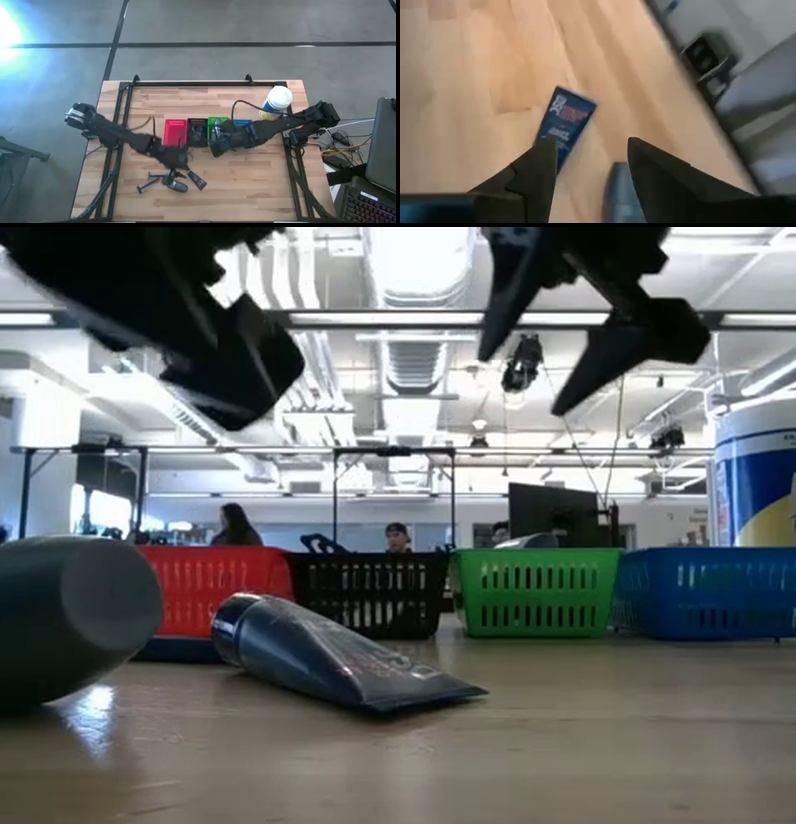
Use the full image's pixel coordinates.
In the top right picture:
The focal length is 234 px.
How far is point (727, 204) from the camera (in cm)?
4.7
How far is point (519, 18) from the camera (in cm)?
28.3
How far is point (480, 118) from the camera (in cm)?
22.0
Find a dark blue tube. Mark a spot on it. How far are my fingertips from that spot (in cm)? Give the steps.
Where the fingertips would meet: pixel (593, 145), depth ≈ 11.0 cm
Dark blue tube: pixel (566, 119), depth ≈ 22.7 cm
Ahead = object depth - fingertip depth = 22.7 - 11.0 = 11.7 cm
Right of the fingertips ≈ -1.5 cm
Down from the fingertips ≈ -0.5 cm
Straight-line distance = sqrt(ahead^2 + right^2 + down^2) = sqrt(11.7^2 + (-1.5)^2 + (-0.5)^2) = 11.8 cm
